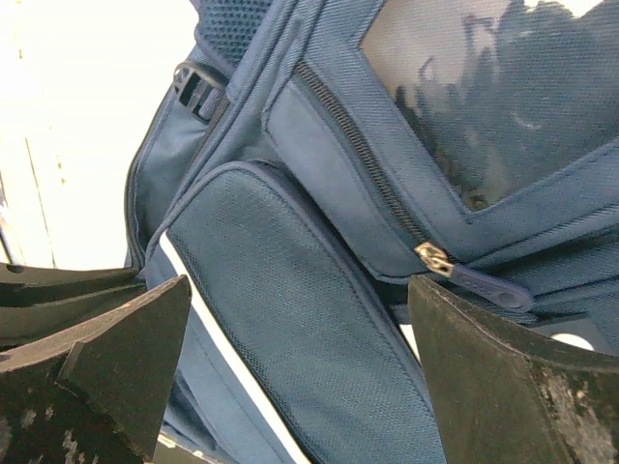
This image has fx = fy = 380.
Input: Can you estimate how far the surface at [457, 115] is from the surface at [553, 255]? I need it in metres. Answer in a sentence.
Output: The direct distance between the surface at [553, 255] and the surface at [457, 115] works out to 0.058 m.
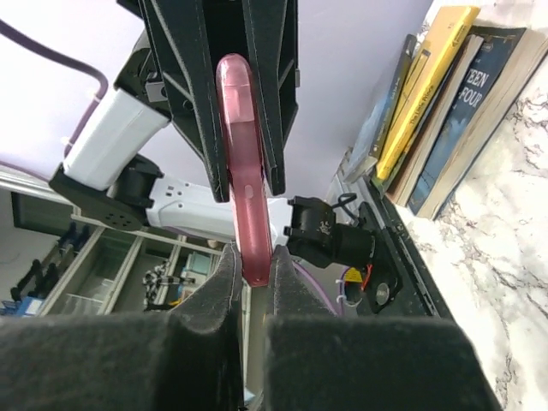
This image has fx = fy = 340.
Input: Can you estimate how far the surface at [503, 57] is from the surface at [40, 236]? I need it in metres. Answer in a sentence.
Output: The direct distance between the surface at [40, 236] and the surface at [503, 57] works out to 3.350 m.
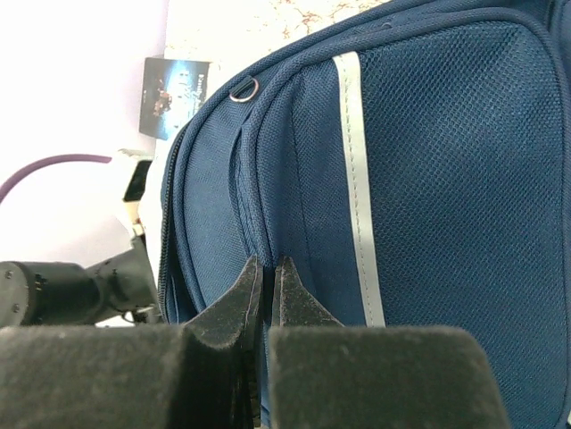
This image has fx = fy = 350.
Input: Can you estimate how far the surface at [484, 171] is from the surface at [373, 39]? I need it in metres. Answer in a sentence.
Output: The direct distance between the surface at [373, 39] and the surface at [484, 171] works out to 0.075 m.
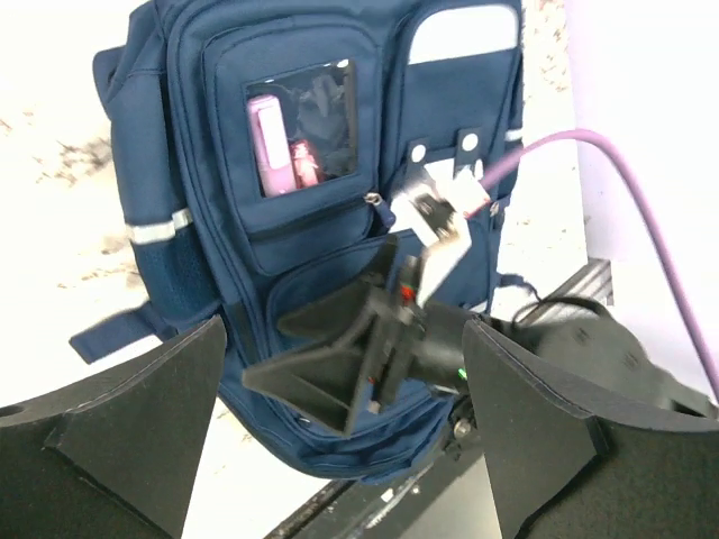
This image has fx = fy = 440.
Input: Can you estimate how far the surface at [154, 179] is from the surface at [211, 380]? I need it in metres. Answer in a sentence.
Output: The direct distance between the surface at [211, 380] and the surface at [154, 179] works out to 0.183 m.
